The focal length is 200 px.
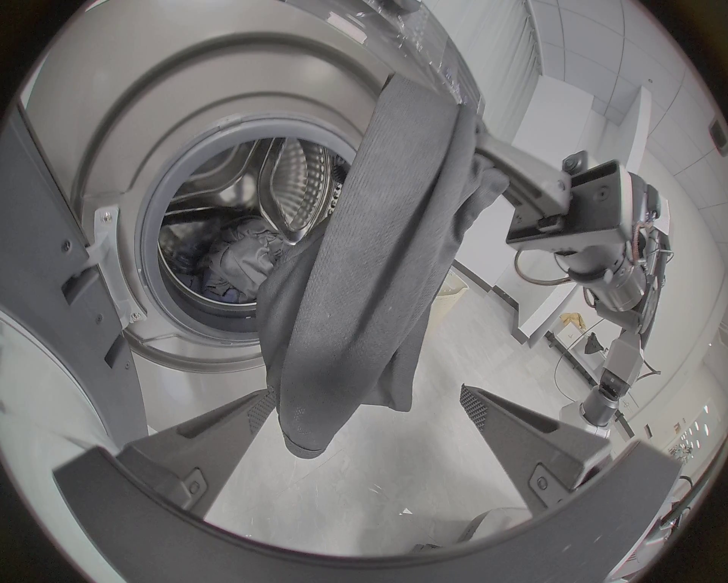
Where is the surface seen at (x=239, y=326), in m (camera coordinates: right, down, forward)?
(-0.202, 0.060, 0.286)

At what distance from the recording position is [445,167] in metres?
0.080

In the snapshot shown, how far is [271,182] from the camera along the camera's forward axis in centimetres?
40.1

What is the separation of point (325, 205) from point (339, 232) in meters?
0.534

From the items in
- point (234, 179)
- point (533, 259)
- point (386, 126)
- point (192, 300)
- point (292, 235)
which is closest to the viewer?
point (386, 126)

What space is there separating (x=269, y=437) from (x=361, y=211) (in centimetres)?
58.1

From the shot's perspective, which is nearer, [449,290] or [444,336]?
[449,290]

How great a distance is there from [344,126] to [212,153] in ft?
0.443

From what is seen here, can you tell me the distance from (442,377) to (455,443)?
0.306 meters

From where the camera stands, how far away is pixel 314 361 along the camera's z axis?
0.106 meters

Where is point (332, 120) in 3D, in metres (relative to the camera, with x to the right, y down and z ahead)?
(-0.033, -0.175, 0.164)

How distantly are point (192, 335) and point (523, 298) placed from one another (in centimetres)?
278.6

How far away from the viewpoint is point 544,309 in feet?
4.193

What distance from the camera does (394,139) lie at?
0.078 meters

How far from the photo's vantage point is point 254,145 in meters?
0.324

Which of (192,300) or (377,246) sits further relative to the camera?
(192,300)

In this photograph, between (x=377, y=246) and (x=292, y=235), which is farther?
(x=292, y=235)

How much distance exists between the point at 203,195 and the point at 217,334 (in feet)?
1.009

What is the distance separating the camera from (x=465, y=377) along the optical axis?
880 millimetres

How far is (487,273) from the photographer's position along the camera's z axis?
87.13 inches

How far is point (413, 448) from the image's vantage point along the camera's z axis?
0.520 meters

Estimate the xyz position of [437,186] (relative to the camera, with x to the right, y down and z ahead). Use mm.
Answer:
(34, -48, 82)

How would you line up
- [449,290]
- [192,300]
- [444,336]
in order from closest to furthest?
1. [192,300]
2. [449,290]
3. [444,336]
